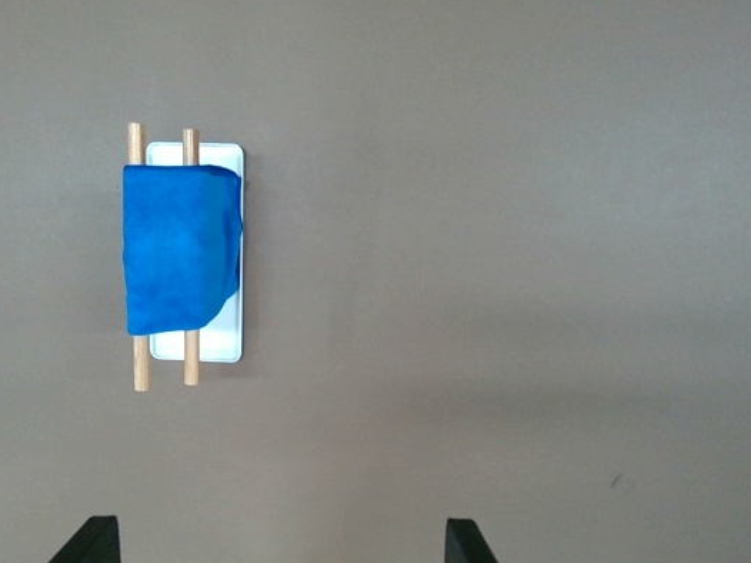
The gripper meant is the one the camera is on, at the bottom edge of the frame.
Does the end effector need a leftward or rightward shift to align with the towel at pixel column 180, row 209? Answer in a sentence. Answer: The towel at pixel column 180, row 209 lies to the gripper's left.
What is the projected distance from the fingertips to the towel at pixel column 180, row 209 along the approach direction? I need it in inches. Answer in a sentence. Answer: The approach-axis offset between the TCP and the towel at pixel column 180, row 209 is 13.7 inches.
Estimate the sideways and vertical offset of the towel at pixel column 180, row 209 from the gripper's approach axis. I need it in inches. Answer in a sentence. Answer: The alignment correction needed for the towel at pixel column 180, row 209 in the gripper frame is 4.5 inches to the left and 6.0 inches up.
